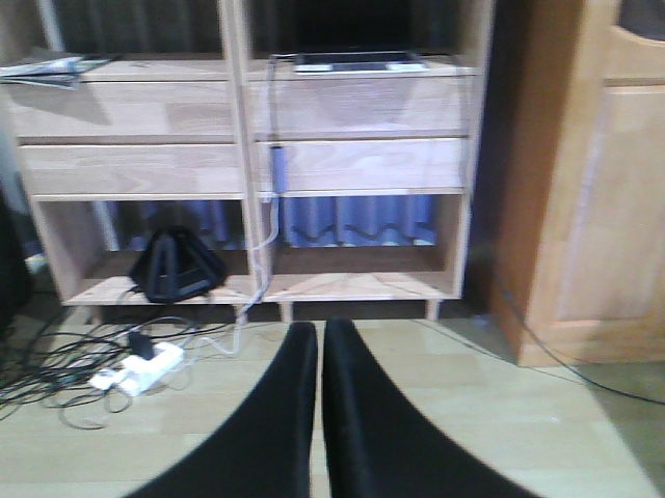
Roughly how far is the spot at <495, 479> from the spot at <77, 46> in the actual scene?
Approx. 175.9 centimetres.

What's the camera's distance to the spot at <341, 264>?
Approx. 168.5 centimetres.

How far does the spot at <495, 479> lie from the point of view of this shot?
Approx. 6.2 centimetres.

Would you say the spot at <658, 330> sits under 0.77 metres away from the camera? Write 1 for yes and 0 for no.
0

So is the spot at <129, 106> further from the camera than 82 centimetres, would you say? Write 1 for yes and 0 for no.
1

